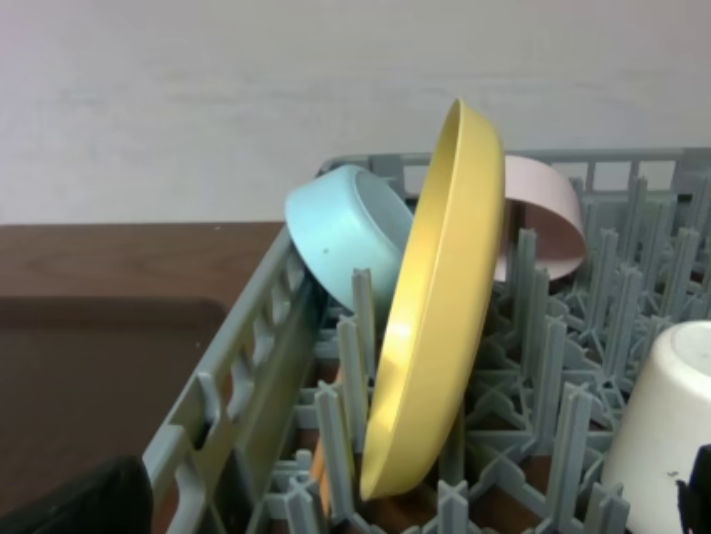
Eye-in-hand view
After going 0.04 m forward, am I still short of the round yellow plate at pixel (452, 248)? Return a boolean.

True

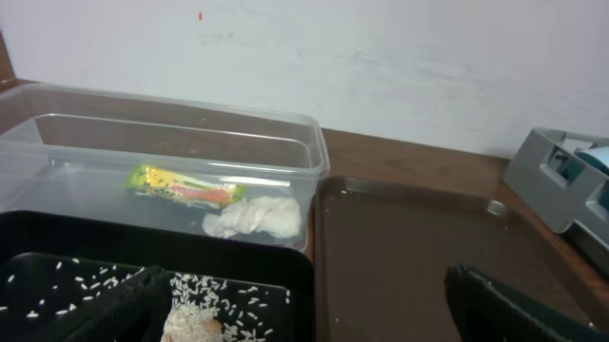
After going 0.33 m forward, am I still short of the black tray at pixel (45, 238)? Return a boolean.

False

